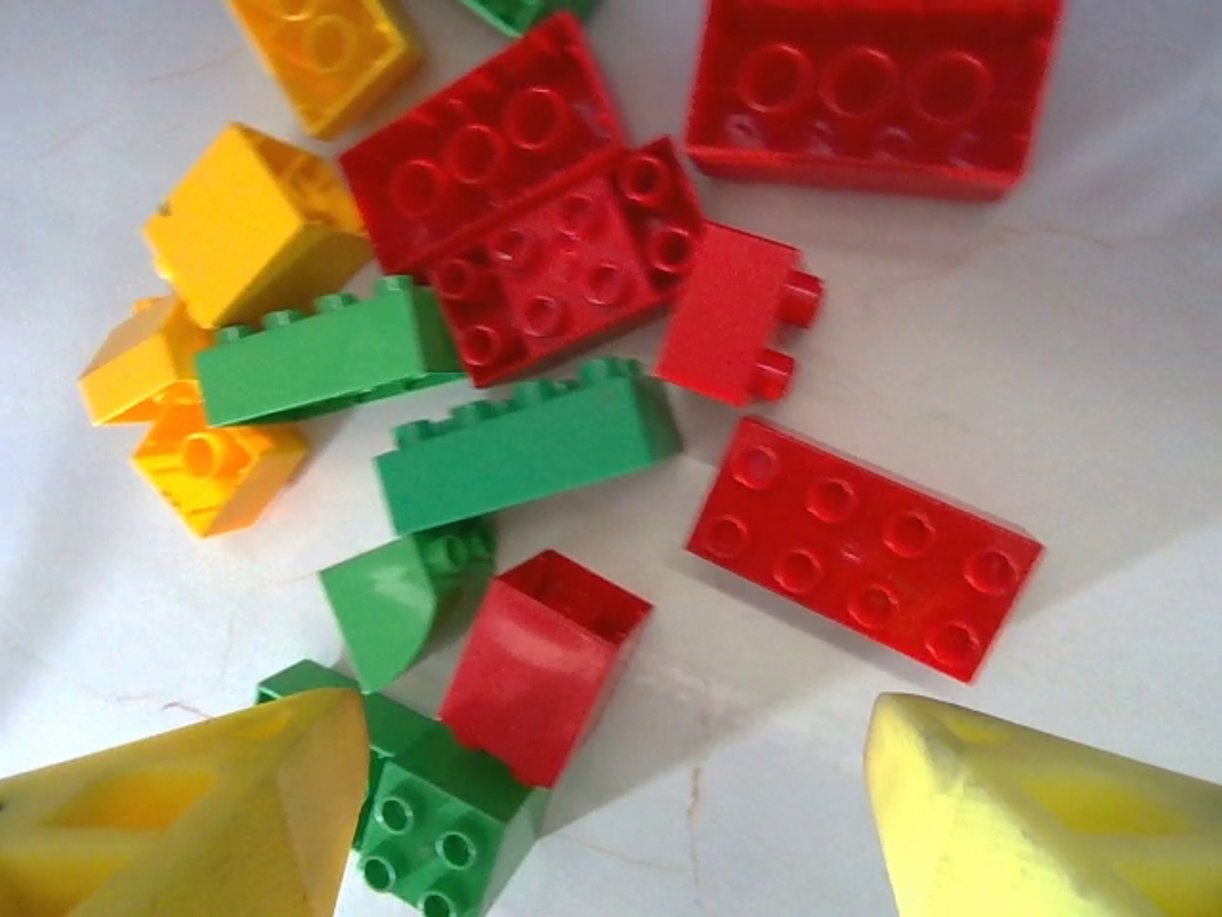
Question: Suppose the red lego at (913, 572) is moved to where the green studded plastic brick at (592, 428) now sits. Which way does it go in the image, left or right?
Answer: left

Question: If the robot clears objects from right to left in the image, which does it pick first, the green studded plastic brick at (592, 428) or the red lego at (913, 572)?
Answer: the red lego

